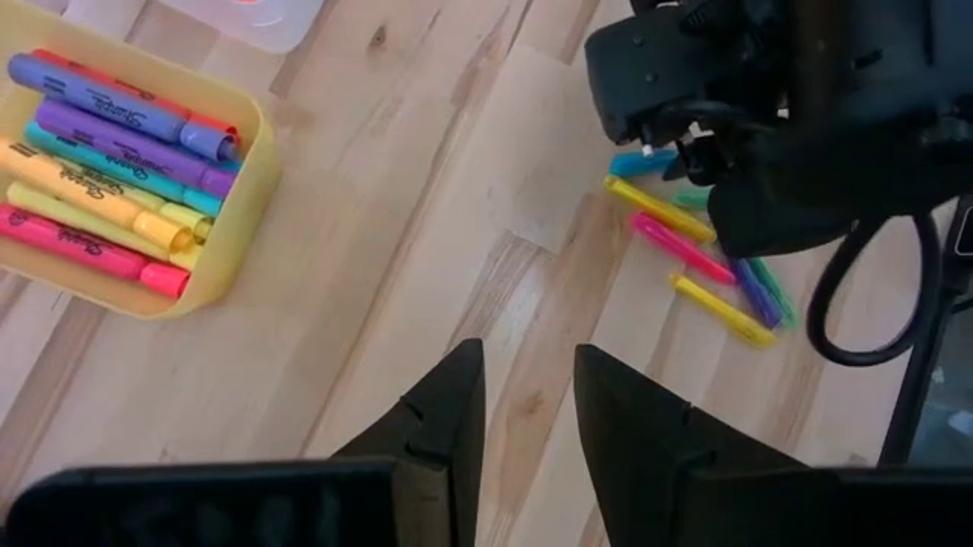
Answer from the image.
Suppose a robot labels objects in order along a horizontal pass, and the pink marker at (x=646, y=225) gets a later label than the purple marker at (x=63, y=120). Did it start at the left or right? left
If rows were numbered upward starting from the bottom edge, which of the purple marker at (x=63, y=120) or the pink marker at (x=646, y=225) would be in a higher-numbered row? the purple marker
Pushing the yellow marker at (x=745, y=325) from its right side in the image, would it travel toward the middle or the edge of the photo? the middle
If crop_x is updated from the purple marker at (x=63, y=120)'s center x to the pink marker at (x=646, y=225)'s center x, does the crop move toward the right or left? right
